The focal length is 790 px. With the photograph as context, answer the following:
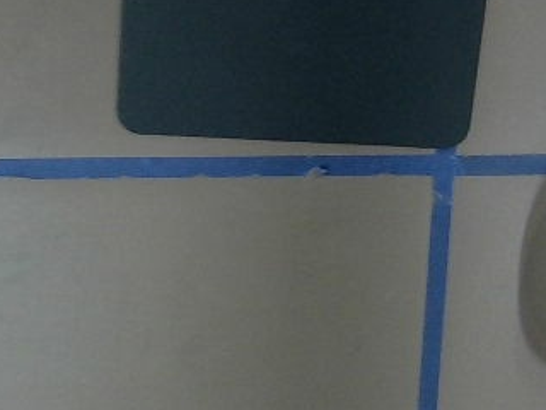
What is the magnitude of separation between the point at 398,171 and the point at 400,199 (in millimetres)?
13

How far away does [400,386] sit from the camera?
0.406 metres

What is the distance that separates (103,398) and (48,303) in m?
0.056

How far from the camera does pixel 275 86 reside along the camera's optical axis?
0.362 m

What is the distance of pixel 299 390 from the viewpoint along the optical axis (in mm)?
402

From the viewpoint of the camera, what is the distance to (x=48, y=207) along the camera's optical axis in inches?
14.44

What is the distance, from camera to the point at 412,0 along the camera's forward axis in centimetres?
35.8

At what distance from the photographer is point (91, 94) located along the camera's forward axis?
1.167 ft

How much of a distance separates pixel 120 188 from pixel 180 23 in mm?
81

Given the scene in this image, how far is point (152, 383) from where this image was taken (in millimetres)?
393

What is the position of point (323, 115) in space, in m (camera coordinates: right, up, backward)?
(0.023, 0.041, -0.367)

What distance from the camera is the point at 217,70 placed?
0.358m

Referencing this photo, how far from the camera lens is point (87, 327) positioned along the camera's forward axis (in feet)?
1.257

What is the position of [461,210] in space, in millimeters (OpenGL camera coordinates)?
(89, -3, -386)

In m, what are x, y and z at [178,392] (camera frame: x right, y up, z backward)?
(-0.047, -0.093, -0.396)

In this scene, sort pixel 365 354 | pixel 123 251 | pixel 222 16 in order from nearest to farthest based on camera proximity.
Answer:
pixel 222 16, pixel 123 251, pixel 365 354

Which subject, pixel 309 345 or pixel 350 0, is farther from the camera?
pixel 309 345

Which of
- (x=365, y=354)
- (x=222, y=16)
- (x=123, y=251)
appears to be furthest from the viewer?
(x=365, y=354)

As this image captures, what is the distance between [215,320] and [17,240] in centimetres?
10.3

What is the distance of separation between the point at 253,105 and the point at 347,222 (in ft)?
0.238

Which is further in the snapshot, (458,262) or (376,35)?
(458,262)

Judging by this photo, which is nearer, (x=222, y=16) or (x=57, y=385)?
(x=222, y=16)

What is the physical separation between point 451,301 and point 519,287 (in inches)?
1.33
